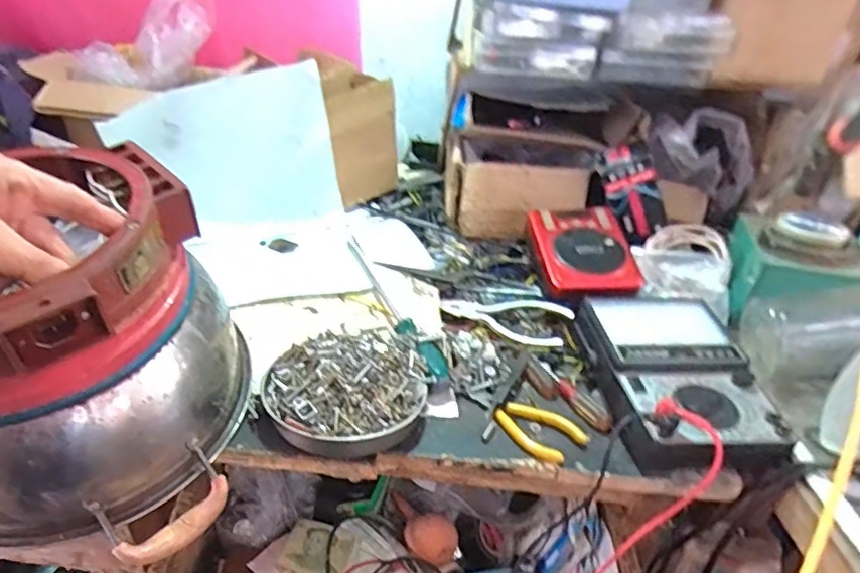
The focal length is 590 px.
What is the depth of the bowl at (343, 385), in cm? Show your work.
Opposite edges: (259, 393), (428, 393)
Physical span across the line of sight ≈ 14.4 cm
Span in pixels = 428 − 259 = 169 px
Distance from the camera = focal length × physical span ÷ span in pixels = 590 × 14.4 ÷ 169 = 50.3 cm
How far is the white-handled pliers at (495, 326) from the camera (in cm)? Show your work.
Opposite edges: (440, 306), (573, 318)
Physical span across the line of sight ≈ 13.5 cm
Span in pixels = √((573 − 440)² + (318 − 306)²) = 134 px
Distance from the camera = focal length × physical span ÷ span in pixels = 590 × 13.5 ÷ 134 = 59.4 cm
